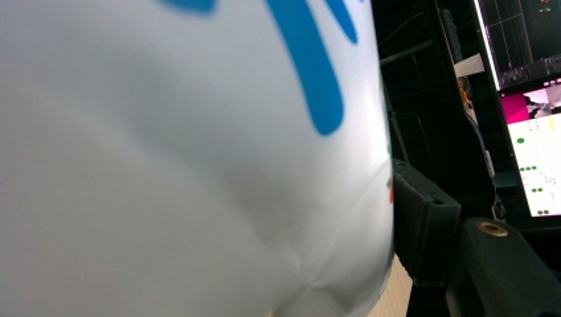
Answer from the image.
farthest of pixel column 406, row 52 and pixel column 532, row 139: Pixel column 406, row 52.
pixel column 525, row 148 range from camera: 5 feet.
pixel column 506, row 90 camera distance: 5 feet.
